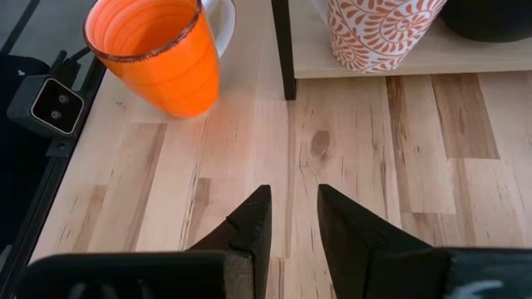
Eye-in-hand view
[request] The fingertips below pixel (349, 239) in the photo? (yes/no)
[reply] No.
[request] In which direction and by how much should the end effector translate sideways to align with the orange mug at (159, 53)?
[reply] 9 cm left.
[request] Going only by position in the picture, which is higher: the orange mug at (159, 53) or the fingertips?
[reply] The orange mug at (159, 53).
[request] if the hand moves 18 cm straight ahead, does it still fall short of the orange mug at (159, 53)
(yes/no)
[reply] no
